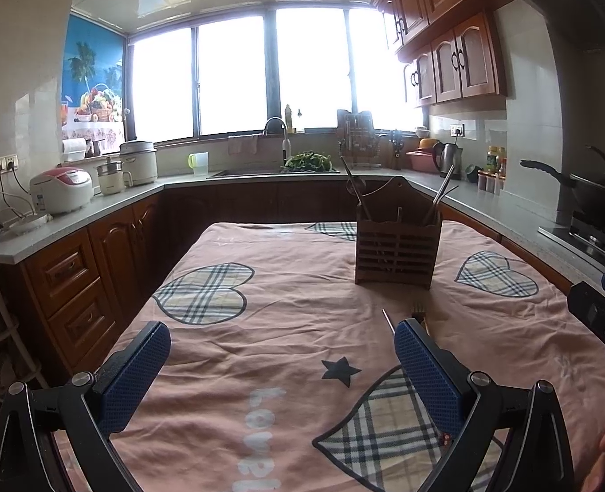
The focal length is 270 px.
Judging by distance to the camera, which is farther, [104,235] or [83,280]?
[104,235]

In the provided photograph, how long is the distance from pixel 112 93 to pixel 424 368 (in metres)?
2.632

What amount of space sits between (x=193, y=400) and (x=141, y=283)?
4.124 ft

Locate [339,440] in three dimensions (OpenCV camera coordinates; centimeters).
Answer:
(3.8, 17.7, 20.3)

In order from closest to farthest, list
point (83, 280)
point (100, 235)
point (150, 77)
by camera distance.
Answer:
point (83, 280), point (100, 235), point (150, 77)

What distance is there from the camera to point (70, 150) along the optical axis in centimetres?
116.9

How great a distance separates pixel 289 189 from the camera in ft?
5.010

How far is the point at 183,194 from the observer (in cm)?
152.4

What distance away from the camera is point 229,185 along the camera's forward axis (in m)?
1.511

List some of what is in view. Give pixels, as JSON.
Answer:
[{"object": "stove", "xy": [579, 240]}, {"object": "kettle", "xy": [448, 160]}, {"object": "sink", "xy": [275, 171]}]

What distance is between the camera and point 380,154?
6.007 feet

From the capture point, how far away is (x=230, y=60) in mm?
1877

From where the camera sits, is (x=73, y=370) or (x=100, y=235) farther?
(x=100, y=235)

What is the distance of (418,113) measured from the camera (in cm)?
201.1

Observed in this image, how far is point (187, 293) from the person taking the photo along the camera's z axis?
438 millimetres

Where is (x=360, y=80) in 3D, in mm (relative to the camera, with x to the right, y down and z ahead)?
(514, -1369, 1954)

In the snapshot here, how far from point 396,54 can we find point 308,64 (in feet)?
2.419

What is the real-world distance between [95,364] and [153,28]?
267.6 centimetres
